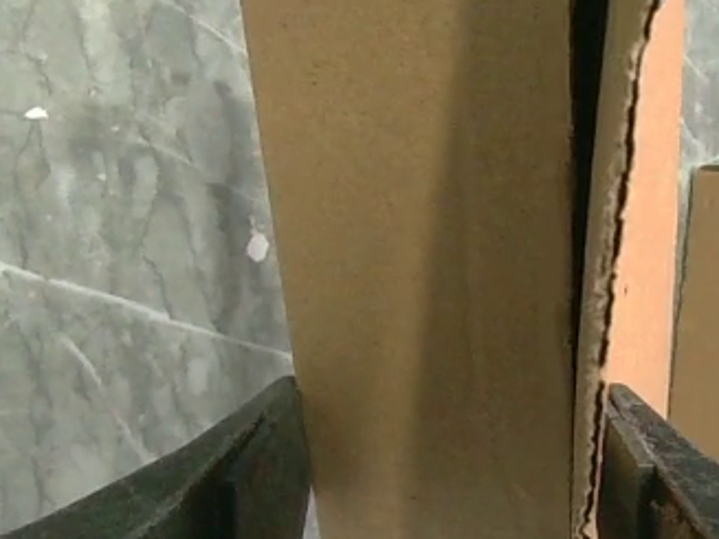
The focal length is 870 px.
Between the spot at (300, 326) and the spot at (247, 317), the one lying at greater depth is the spot at (247, 317).
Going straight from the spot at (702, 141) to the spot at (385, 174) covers 12.4 inches.
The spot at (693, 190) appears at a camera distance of 15.1 inches.
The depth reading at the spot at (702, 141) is 15.2 inches.
